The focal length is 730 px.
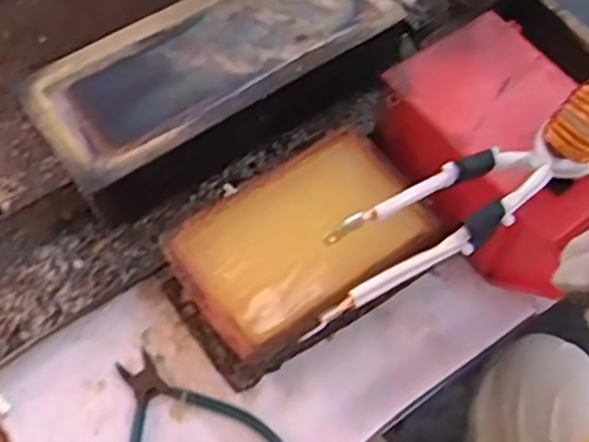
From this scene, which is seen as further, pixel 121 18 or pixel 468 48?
pixel 121 18

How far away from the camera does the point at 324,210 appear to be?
62.6 cm

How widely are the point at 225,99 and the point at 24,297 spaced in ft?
0.795

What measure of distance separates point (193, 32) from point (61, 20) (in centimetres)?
20.2

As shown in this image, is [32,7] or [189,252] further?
[32,7]

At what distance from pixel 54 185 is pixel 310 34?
0.858ft

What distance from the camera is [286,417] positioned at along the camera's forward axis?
59.4cm

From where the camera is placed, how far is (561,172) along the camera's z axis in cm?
51.0

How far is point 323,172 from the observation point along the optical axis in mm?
631

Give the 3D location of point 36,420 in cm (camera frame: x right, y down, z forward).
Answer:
(-20.2, 15.7, 60.9)

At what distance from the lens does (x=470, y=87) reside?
2.018ft

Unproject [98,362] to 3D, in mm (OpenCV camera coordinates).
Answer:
(-159, 116, 627)

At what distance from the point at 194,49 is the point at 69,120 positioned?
12.7 centimetres

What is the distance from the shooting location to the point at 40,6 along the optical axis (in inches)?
32.51

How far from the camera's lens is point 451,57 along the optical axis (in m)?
0.637

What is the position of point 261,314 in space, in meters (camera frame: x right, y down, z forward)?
(-0.025, 0.075, 0.599)

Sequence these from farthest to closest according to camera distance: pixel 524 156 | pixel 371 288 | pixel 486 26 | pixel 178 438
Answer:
pixel 486 26
pixel 178 438
pixel 524 156
pixel 371 288

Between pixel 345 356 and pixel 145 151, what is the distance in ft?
0.785

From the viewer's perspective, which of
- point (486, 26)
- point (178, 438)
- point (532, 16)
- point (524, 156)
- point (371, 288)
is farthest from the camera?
point (532, 16)

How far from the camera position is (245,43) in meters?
0.682

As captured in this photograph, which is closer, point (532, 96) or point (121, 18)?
point (532, 96)

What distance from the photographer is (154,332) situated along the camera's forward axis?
64.1cm

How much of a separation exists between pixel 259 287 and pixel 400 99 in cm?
19.7
